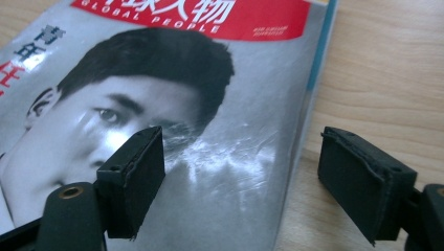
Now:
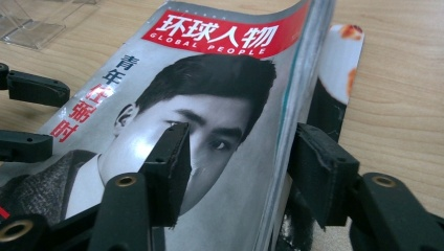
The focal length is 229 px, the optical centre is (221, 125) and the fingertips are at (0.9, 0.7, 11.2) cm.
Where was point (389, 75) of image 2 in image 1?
[360, 60]
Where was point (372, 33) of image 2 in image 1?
[344, 12]
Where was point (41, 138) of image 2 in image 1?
out of view
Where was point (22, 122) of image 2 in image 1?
out of view
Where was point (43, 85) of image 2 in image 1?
out of view
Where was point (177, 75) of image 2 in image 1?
[112, 53]
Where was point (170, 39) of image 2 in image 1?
[106, 8]
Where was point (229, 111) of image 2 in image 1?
[173, 98]
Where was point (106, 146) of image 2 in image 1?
[12, 143]
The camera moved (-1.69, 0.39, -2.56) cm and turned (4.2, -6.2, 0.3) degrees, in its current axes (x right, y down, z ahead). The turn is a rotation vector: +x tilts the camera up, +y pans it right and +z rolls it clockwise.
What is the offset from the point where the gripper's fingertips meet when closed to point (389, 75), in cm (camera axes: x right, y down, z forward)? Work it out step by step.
In image 1: (360, 60)
Lens distortion: small
With the camera's turn undone = (360, 60) rotated by (-4.2, 6.2, -0.3) degrees = (393, 73)
Shift in x = 393 - 389 = 4 px, too small to triangulate
Depth ≈ 15.3 cm
Right of the camera = (x - centre x) * depth / focal length = (389 - 221) * 15.3 / 229 = 11.2 cm
Down from the camera = (y - centre y) * depth / focal length = (75 - 125) * 15.3 / 229 = -3.3 cm
From the fingertips = (right, down, depth) - fingertips = (11.2, -3.3, 15.3) - (0.9, 0.7, 11.2) = (10.3, -4.0, 4.1) cm
Is that point where the fingertips would close? no
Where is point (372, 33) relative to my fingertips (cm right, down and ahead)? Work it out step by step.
In image 1: (344, 12)
Lens distortion: small
With the camera's turn undone = (344, 12) rotated by (-4.2, 6.2, -0.3) degrees = (372, 25)
Shift in y = 25 - 33 = -8 px, too small to triangulate
Depth ≈ 18.0 cm
Right of the camera = (x - centre x) * depth / focal length = (372 - 221) * 18.0 / 229 = 11.9 cm
Down from the camera = (y - centre y) * depth / focal length = (33 - 125) * 18.0 / 229 = -7.2 cm
From the fingertips = (right, down, depth) - fingertips = (11.9, -7.2, 18.0) - (0.9, 0.7, 11.2) = (11.0, -7.9, 6.8) cm
Is that point where the fingertips would close? no
